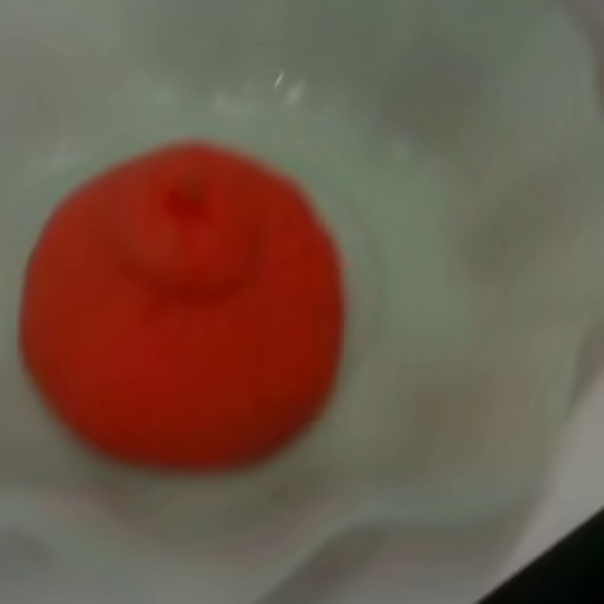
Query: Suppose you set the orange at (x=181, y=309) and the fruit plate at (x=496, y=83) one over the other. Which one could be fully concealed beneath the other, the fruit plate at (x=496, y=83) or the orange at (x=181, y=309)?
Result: The orange.
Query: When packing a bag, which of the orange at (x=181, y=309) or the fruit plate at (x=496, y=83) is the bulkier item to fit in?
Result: The fruit plate.
